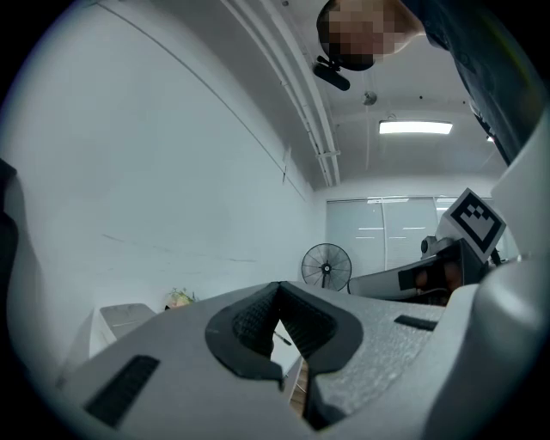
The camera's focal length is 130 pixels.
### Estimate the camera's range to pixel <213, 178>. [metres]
0.792 m

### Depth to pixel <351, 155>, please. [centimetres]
289.0 cm

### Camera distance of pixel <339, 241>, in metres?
2.391 m

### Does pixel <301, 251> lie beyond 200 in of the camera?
No

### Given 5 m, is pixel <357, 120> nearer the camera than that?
Yes

